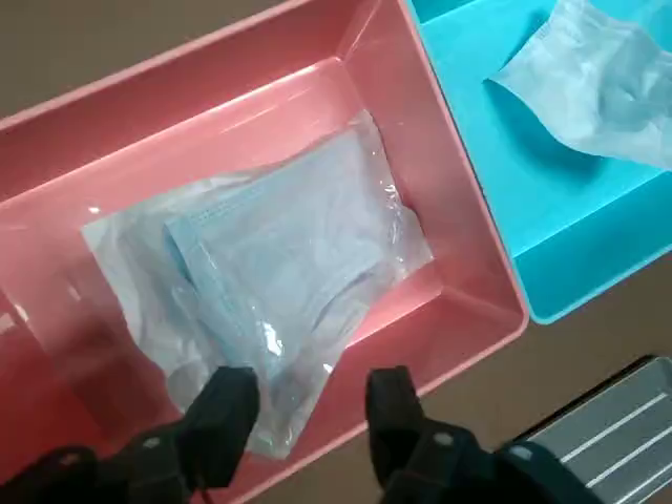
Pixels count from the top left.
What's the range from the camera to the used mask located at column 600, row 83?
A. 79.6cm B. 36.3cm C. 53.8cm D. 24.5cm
B
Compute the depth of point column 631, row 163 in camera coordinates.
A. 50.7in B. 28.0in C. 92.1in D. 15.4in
D
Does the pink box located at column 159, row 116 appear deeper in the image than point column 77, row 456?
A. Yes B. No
A
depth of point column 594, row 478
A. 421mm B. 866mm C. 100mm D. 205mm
A
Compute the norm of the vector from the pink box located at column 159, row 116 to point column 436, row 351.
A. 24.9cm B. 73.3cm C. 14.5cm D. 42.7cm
A
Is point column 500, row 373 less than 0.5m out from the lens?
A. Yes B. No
A
